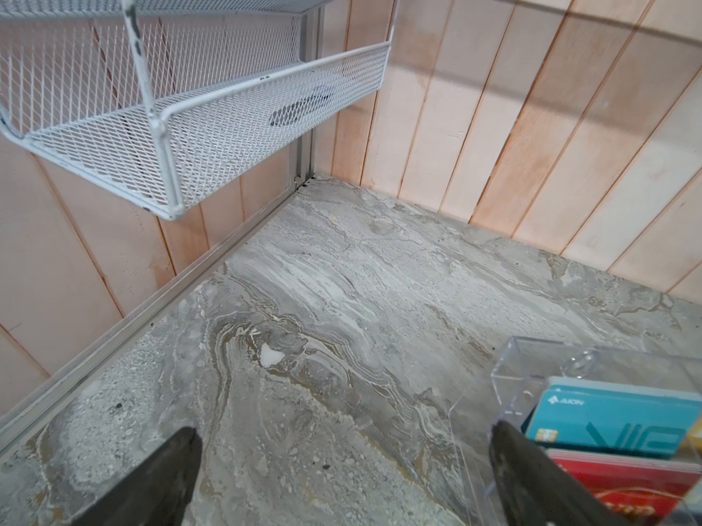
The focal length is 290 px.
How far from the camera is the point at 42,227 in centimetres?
20.6

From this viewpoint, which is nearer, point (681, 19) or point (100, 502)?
point (100, 502)

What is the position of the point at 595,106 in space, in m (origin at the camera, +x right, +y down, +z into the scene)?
(0.284, -0.170, 0.356)

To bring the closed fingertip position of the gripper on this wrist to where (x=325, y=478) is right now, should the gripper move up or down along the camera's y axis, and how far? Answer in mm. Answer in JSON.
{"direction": "down", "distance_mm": 78}

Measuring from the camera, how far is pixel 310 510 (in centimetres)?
17.6

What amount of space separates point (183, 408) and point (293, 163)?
372 millimetres

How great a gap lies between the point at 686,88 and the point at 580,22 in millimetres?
128

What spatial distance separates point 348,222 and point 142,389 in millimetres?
274

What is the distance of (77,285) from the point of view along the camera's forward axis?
9.46 inches

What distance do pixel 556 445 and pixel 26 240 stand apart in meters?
0.354

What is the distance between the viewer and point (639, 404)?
0.150 metres

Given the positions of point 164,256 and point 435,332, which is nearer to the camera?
point 435,332

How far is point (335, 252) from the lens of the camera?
0.349 metres

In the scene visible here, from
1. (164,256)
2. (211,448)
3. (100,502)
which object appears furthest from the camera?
(164,256)

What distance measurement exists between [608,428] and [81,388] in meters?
0.336

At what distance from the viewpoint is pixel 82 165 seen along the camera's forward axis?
160 mm

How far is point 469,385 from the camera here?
9.96 inches

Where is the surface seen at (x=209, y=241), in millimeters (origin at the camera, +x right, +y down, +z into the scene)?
(-183, -26, 377)

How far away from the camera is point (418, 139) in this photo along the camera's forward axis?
0.442 m

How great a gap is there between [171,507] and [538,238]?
0.509 m

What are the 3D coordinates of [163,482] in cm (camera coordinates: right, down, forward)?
(-4.8, 5.2, 7.2)

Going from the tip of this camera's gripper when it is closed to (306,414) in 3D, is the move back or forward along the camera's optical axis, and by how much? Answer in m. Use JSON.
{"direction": "forward", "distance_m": 0.122}

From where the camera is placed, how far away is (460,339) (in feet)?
0.940

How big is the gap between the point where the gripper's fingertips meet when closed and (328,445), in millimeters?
129

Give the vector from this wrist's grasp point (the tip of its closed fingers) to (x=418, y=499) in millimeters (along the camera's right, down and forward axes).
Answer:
(47, 90, 96)

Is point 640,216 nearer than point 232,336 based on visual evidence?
No

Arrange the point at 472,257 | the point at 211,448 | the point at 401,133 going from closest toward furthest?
1. the point at 211,448
2. the point at 472,257
3. the point at 401,133
